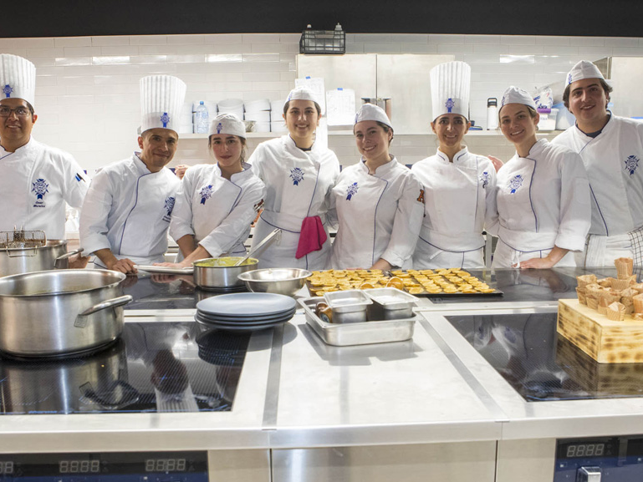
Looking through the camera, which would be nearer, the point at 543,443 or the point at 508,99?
the point at 543,443

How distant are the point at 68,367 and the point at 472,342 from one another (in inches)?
36.0

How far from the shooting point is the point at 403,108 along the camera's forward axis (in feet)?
15.0

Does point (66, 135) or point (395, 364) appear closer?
point (395, 364)

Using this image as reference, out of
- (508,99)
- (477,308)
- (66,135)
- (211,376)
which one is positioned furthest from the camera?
(66,135)

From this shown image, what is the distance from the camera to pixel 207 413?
0.88m

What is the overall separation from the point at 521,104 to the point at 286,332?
200 cm

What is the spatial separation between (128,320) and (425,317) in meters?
0.84

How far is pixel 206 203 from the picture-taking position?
9.40 ft

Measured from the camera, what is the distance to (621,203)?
266 centimetres

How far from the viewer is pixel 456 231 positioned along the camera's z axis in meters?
2.80

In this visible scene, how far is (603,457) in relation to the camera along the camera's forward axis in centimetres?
91

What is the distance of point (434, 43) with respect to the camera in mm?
4922

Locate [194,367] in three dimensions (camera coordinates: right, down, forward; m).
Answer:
(-0.27, 0.27, 1.08)

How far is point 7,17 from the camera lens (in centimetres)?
486

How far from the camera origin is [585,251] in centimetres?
274

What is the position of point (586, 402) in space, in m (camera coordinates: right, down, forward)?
(0.48, 0.29, 0.90)

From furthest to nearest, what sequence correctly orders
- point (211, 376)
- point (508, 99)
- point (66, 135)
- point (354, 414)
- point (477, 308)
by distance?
point (66, 135) > point (508, 99) > point (477, 308) > point (211, 376) > point (354, 414)

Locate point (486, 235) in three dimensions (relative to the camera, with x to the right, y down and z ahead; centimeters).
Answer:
(145, -5, 439)

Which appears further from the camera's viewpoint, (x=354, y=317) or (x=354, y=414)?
(x=354, y=317)

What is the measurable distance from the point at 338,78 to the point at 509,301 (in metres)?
3.39

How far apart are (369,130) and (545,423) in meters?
2.26

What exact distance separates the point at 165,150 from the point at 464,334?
2.10m
